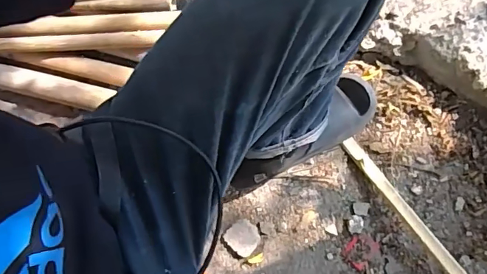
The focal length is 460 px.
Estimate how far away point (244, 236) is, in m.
0.825
